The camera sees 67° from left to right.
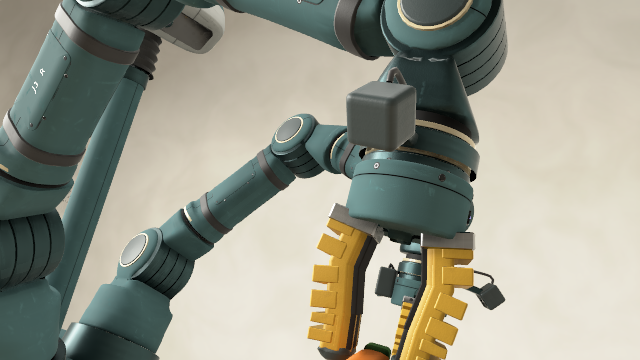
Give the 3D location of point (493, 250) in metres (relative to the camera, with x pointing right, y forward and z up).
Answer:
(0.946, 2.618, -0.384)

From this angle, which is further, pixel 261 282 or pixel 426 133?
pixel 261 282

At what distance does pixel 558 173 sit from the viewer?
8.676 ft

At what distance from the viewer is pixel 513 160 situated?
2713 millimetres

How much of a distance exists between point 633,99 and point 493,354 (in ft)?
5.237

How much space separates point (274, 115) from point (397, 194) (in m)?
2.905

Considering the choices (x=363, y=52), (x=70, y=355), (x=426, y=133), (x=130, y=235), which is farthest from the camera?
(x=130, y=235)

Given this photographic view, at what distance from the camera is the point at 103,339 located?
775 millimetres

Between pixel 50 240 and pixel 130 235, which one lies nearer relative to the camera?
pixel 50 240

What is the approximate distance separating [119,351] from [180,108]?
2681 mm

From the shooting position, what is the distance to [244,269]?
2.892 meters

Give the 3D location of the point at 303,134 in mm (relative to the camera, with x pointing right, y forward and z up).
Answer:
(-29, 832, 79)

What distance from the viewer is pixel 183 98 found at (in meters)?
3.283

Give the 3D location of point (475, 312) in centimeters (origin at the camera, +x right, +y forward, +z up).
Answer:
(82.9, 256.1, -70.7)

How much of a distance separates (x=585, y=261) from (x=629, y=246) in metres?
0.230

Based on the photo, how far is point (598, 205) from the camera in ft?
8.403

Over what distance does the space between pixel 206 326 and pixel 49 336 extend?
2.375m

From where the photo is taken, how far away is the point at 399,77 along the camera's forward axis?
22.5 centimetres

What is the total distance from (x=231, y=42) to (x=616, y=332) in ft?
9.361

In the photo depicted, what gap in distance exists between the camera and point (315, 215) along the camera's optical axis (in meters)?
2.881

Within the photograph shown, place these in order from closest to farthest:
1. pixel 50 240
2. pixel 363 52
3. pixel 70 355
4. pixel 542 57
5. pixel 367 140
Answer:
1. pixel 367 140
2. pixel 363 52
3. pixel 50 240
4. pixel 70 355
5. pixel 542 57

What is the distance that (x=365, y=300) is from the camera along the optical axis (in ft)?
8.848

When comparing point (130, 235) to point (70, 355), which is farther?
point (130, 235)
